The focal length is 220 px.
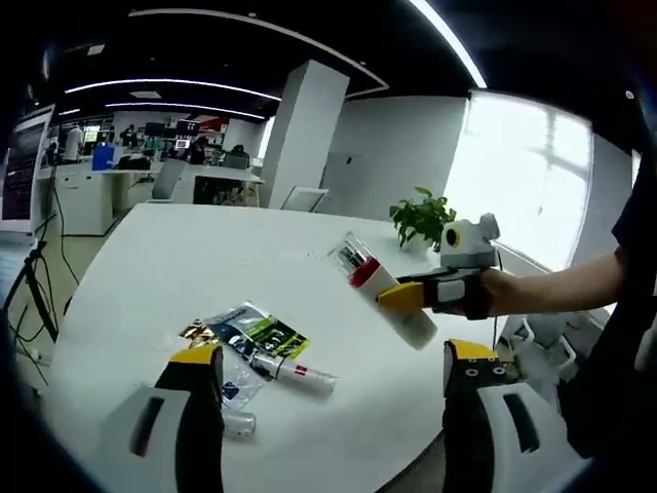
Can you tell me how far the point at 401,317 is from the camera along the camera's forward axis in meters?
0.220

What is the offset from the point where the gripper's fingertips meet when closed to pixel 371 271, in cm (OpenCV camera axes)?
(4.3, -2.3, 10.4)

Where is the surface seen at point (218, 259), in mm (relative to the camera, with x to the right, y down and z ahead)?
(-316, 38, 536)

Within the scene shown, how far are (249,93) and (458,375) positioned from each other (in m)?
6.170

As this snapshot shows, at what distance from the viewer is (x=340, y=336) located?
0.402 meters

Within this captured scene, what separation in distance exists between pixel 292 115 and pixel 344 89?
3.190 feet

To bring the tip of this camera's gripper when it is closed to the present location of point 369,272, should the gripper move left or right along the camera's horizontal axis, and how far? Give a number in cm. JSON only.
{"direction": "right", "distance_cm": 4.1}

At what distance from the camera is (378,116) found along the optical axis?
10.048ft

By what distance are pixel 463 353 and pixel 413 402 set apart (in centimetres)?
28.8

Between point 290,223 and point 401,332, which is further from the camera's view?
point 290,223

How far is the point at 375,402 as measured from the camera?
26.8 centimetres

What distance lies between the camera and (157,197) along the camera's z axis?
1466 mm

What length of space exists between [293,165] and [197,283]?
2.706 m

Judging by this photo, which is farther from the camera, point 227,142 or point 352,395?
point 227,142

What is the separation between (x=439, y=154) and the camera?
92.38 inches

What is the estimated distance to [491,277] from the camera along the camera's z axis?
0.228 metres

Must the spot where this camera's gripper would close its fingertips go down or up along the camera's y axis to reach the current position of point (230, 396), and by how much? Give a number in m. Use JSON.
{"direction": "down", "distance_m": 0.153}

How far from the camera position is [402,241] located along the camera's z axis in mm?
1080

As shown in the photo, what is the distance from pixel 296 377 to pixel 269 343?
0.299 ft

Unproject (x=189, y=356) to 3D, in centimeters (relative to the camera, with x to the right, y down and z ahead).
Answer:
(-7.0, 5.4, 7.8)

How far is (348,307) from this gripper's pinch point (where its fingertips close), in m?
0.392

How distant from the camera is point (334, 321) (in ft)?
1.442

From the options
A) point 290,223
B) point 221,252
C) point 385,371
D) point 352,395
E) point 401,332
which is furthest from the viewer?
point 290,223

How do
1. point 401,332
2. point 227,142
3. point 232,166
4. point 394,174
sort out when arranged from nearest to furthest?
point 401,332 → point 394,174 → point 232,166 → point 227,142

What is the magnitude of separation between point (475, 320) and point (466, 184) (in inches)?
85.95

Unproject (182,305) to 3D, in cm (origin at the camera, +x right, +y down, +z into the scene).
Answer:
(-29.4, 11.7, 33.6)

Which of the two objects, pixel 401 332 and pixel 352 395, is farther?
pixel 352 395
